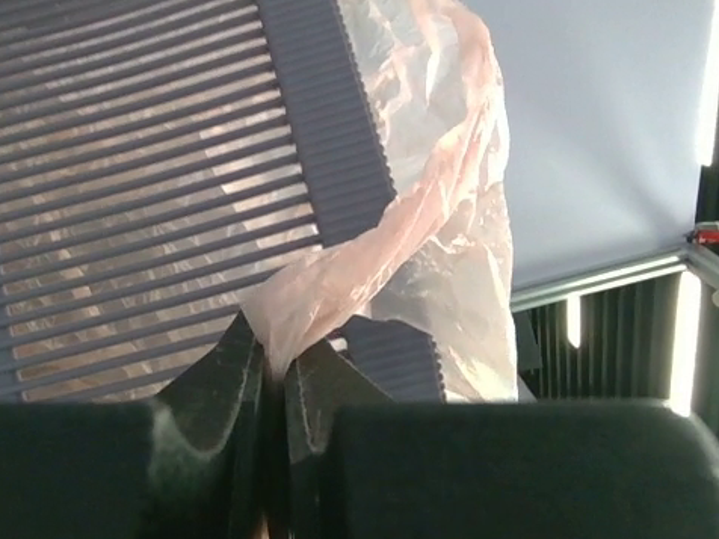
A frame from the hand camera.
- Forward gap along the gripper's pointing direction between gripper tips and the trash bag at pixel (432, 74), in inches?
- 2 in or so.
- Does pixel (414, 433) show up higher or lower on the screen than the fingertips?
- Pixel (414, 433) is lower in the picture.
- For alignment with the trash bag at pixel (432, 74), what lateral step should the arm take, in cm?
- Maybe 4 cm right.
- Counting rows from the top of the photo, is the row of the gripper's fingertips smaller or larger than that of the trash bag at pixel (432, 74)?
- The row number is larger for the gripper's fingertips.
